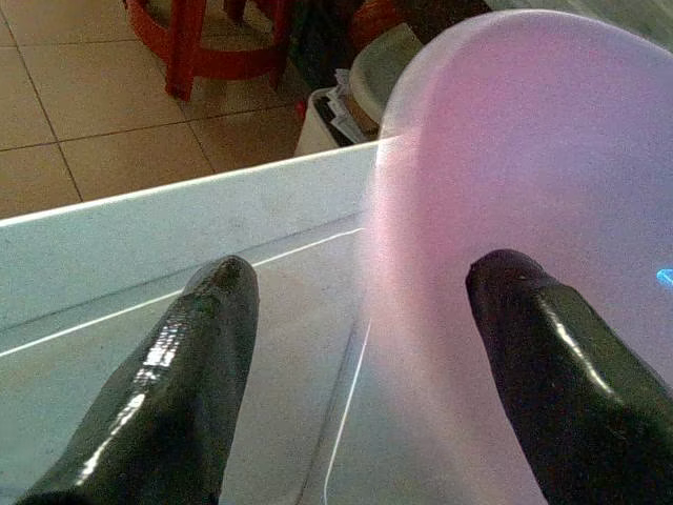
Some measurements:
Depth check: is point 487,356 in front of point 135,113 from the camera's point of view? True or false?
true
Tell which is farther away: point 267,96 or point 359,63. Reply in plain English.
From the camera's viewpoint, the farther of point 267,96 and point 359,63 is point 267,96.
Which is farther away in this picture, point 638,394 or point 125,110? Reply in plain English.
Of point 638,394 and point 125,110, the one with the larger depth is point 125,110.
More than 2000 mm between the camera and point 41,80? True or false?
false
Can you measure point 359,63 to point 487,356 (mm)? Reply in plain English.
From point 359,63 to point 487,356 it is 769 mm.
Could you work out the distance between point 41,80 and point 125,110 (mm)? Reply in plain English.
The real-world distance between point 41,80 and point 125,110 is approximately 164 mm.
